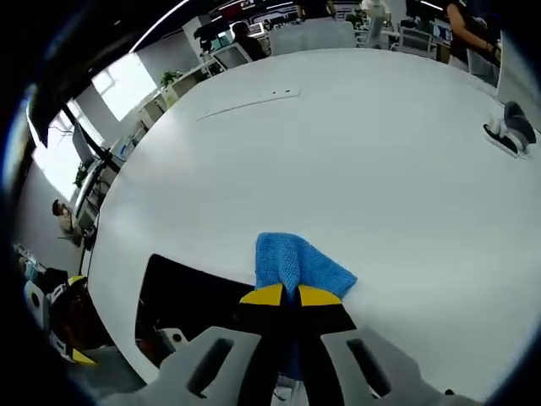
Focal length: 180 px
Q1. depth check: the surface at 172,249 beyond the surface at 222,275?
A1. Yes.

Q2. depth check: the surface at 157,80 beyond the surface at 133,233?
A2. Yes.

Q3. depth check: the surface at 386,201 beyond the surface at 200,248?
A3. No.

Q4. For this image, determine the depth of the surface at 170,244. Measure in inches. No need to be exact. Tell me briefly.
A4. The depth is 8 inches.

